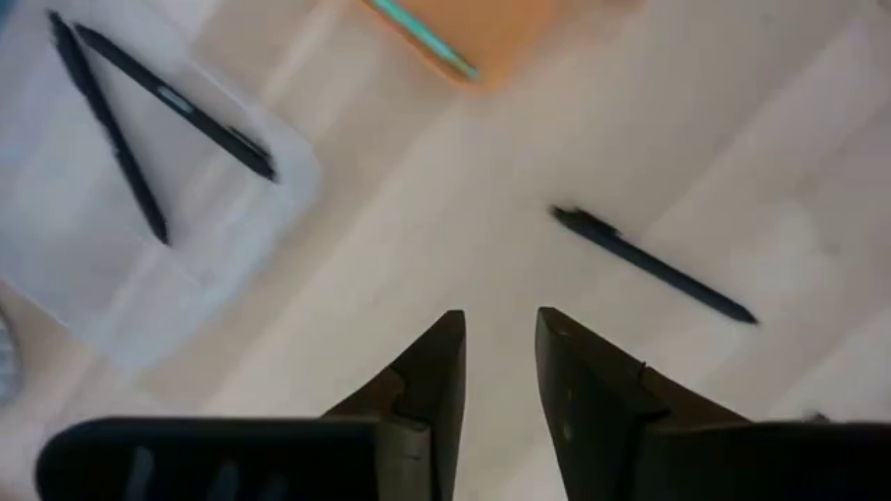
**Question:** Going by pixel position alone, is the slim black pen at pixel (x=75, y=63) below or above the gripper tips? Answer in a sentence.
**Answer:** The slim black pen at pixel (x=75, y=63) appears above the gripper tips in the picture.

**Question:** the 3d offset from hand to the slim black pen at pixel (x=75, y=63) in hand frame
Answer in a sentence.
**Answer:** In the end effector's own frame, reaching the slim black pen at pixel (x=75, y=63) takes a move of 9 in left, 3 in up and 8 in forward.

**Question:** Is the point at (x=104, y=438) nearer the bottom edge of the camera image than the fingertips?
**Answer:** Yes.

